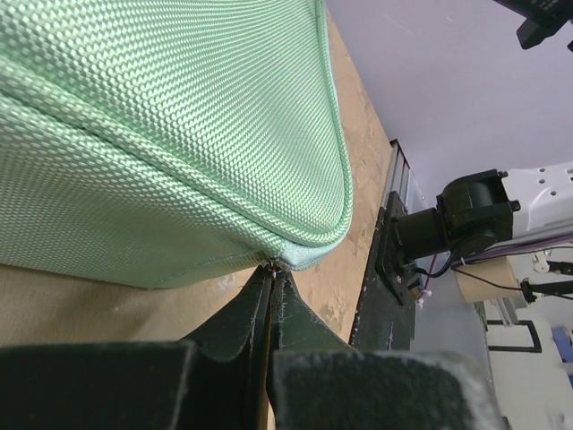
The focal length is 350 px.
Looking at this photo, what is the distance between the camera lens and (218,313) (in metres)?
0.094

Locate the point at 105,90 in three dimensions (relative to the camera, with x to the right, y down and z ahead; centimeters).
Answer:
(-4.4, -3.0, 8.1)

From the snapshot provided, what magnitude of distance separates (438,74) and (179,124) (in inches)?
26.21

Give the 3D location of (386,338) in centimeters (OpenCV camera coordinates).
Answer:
(10.2, 13.0, 37.7)

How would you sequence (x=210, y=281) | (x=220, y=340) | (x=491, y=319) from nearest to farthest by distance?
(x=220, y=340) < (x=210, y=281) < (x=491, y=319)

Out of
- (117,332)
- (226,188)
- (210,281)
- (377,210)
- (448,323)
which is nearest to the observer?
(226,188)

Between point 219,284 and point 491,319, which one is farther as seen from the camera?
point 491,319

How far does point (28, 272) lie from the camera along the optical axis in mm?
129

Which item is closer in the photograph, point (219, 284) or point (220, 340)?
point (220, 340)

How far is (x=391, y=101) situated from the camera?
2.246ft

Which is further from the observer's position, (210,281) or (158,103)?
(210,281)

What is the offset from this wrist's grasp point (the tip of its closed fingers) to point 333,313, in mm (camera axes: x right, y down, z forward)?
(45, 61, 162)

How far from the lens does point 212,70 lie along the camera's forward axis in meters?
0.111

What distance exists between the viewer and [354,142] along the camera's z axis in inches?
20.01

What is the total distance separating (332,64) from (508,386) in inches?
87.47

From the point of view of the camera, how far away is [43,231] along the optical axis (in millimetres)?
114

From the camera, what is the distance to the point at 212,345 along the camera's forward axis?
71 millimetres

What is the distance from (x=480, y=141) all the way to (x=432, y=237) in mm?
344

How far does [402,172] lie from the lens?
2.250 feet

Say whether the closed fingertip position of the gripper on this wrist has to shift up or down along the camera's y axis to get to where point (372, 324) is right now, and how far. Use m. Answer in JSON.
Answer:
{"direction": "down", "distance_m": 0.086}

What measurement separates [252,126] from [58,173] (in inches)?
2.29

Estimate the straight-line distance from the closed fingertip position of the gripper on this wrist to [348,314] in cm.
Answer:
20.6

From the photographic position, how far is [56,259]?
0.129 m

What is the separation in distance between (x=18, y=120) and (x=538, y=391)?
2609 millimetres

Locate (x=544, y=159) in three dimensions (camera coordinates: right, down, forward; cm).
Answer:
(48.5, -11.1, 66.3)

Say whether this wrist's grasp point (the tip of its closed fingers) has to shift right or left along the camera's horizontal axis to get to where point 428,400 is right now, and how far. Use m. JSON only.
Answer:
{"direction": "right", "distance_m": 0.020}

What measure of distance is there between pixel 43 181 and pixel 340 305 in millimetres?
275
